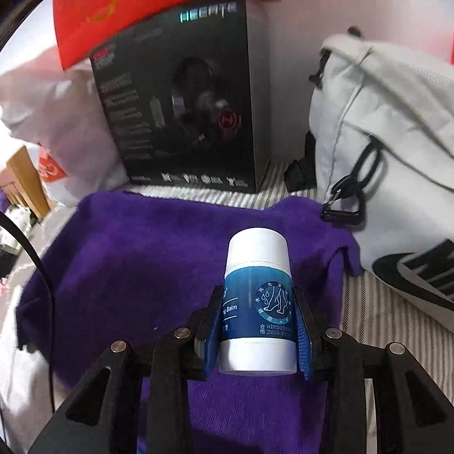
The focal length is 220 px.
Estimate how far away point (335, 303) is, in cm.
13.5
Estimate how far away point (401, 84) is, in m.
0.082
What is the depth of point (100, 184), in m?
0.267
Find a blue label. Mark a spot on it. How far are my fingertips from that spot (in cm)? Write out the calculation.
Where the fingertips would meet: pixel (261, 297), depth ≈ 12.9 cm
Blue label: pixel (258, 308), depth ≈ 9.0 cm
Forward = object depth - fingertip depth = 9.0 - 12.9 = -3.9 cm
Right of the fingertips ≈ -0.2 cm
Down from the fingertips ≈ -0.6 cm
Distance = √(forward² + right² + down²) = √((-3.9)² + (-0.2)² + (-0.6)²) = 4.0 cm
